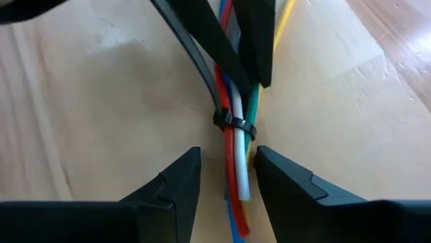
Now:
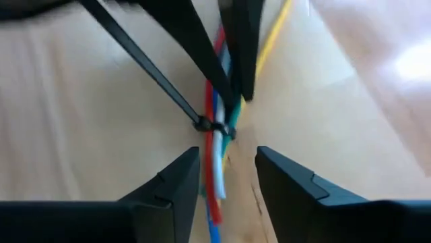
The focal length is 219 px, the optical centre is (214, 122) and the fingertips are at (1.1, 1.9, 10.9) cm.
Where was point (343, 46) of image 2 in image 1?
[367, 21]
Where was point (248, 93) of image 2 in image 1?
[267, 80]
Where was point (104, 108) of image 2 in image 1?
[100, 100]
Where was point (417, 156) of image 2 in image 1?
out of view
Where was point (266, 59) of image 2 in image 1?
[281, 35]
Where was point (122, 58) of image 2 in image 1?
[120, 42]
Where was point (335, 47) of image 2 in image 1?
[357, 22]
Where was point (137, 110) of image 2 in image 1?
[138, 102]
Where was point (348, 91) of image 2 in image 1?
[376, 74]
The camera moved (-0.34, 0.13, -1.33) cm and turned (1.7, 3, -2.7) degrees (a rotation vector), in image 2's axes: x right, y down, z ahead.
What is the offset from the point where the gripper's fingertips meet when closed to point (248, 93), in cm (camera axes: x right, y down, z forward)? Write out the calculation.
Same point in image 1: (267, 80)
Lens distortion: small
Corrected for the turn = (267, 80) rotated by (-1.7, -3, 2.7) degrees = (256, 89)
Disparity in x = 256 - 248 = 8 px, too small to triangulate
Depth by eye ≈ 10.4 cm
Right of the camera = (x - centre x) * depth / focal length = (248 - 214) * 10.4 / 219 = 1.6 cm
Down from the camera = (y - centre y) * depth / focal length = (93 - 122) * 10.4 / 219 = -1.4 cm
From the fingertips = (right, down, depth) - fingertips = (1.6, -1.4, 10.4) - (1.1, 1.9, 10.9) = (0.5, -3.3, -0.5) cm
Between the fingers? no
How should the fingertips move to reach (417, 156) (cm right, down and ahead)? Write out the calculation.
Same point in image 1: out of view, so can't triangulate
Depth by eye ≈ 11.5 cm
Right of the camera = (x - centre x) * depth / focal length = (417 - 214) * 11.5 / 219 = 10.7 cm
Down from the camera = (y - centre y) * depth / focal length = (156 - 122) * 11.5 / 219 = 1.8 cm
From the fingertips = (right, down, depth) - fingertips = (10.7, 1.8, 11.5) - (1.1, 1.9, 10.9) = (9.6, -0.1, 0.6) cm
Between the fingers? no
